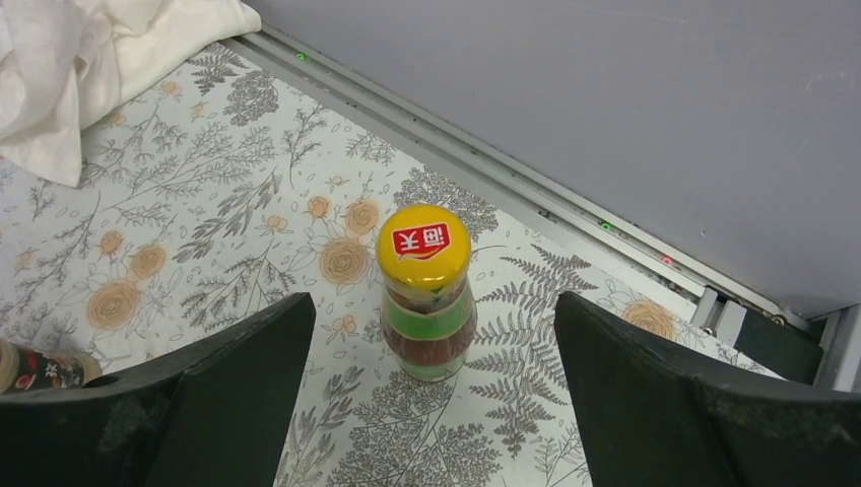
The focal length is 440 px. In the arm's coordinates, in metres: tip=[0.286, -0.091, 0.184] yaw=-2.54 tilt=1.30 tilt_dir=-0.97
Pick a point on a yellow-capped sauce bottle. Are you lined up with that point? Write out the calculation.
Yellow-capped sauce bottle: pixel (428, 317)
Going straight down, the gripper lands at: (433, 312)
Error right in the picture ≈ -0.002 m
Error up in the picture ≈ 0.002 m
Picture right, in the arm's axes = (cos(yaw), sin(yaw)) = (cos(-2.54), sin(-2.54)) = (-0.824, -0.566)
Picture up, in the arm's axes = (-sin(yaw), cos(yaw)) = (0.566, -0.824)
Move = error right × picture right + error up × picture up = -0.002 × (-0.824, -0.566) + 0.002 × (0.566, -0.824) = (0.003, -0.001) m
Target = tip + move = (0.286, -0.091) + (0.003, -0.001) = (0.289, -0.092) m
Distance to move = √(0.003² + (-0.001)²) = 0.003 m
Lined up (within 0.02 m)? 0.003 < 0.02, so yes
